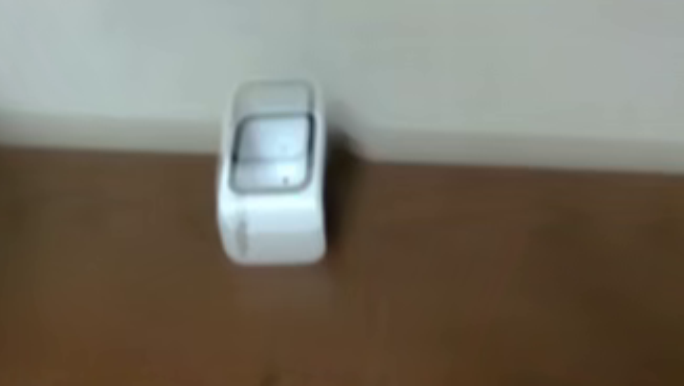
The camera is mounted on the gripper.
**From the camera, how far is the spot at x=311, y=210? No need to be exact. Write numbers in words.**
five hundred fifty-six millimetres

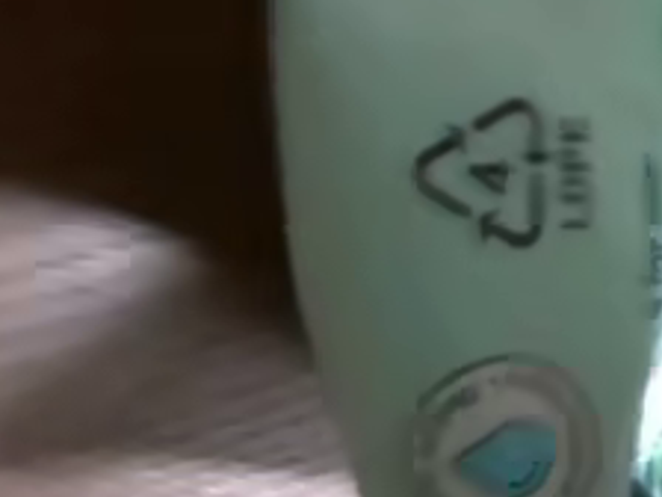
**From the camera, how far is the spot at x=110, y=474? No need to be exact. Write numbers in words.**
one hundred twenty millimetres

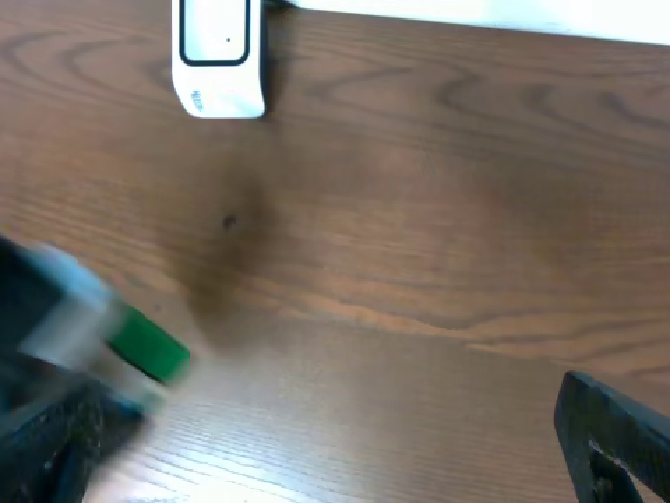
**From the camera, how far is the spot at x=56, y=285? No need to be exact. Write numbers in words.**
two hundred five millimetres

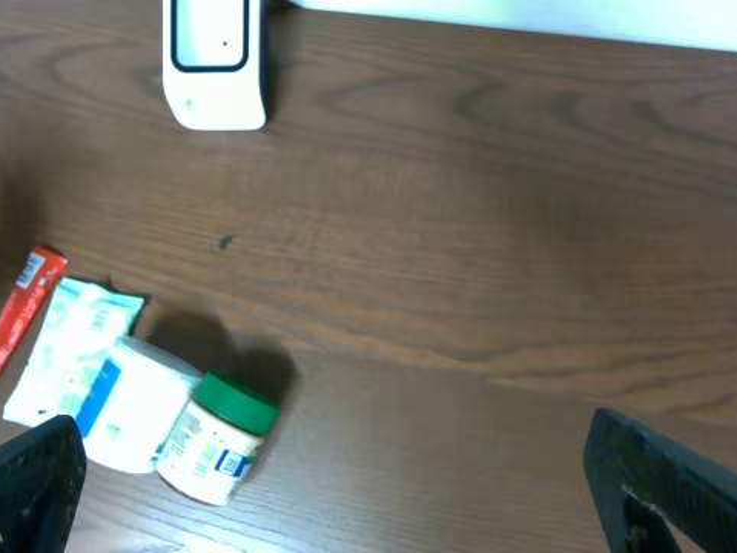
**From the camera, how far is the spot at x=487, y=314? No need to be exact. Write numbers in words.**
four hundred forty-five millimetres

